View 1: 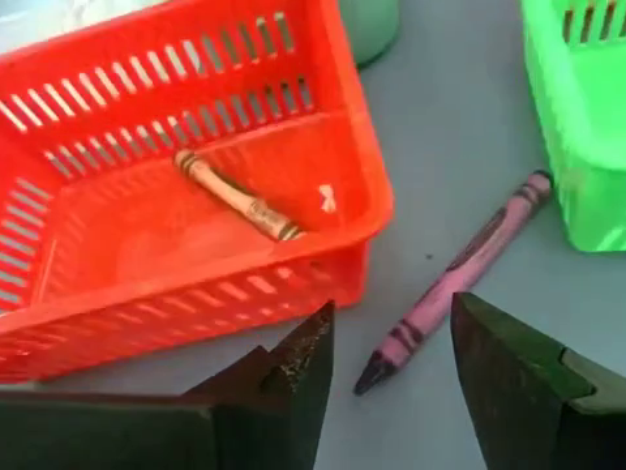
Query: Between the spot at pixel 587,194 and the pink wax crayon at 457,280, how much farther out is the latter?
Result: approx. 3.0 cm
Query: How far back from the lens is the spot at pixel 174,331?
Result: approx. 11.9 cm
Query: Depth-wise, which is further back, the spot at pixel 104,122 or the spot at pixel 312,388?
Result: the spot at pixel 104,122
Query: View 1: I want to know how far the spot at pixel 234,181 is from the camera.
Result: approx. 17.0 cm
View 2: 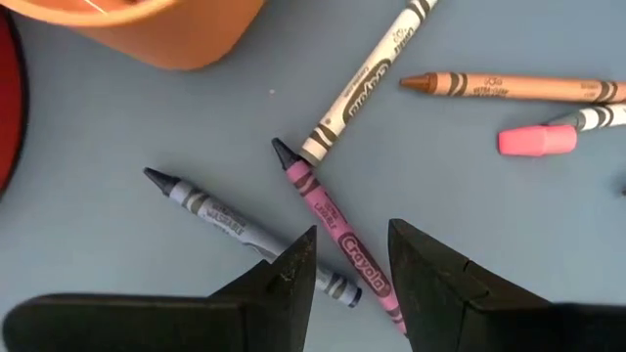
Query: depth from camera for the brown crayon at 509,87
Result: approx. 12.1 cm
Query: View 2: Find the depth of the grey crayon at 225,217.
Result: approx. 11.8 cm
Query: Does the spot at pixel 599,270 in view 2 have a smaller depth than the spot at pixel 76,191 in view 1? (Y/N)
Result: Y
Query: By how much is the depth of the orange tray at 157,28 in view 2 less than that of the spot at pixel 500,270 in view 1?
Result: 5.6 cm
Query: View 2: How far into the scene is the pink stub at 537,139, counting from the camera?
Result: approx. 12.1 cm
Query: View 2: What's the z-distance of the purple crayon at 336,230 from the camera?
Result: approx. 12.0 cm
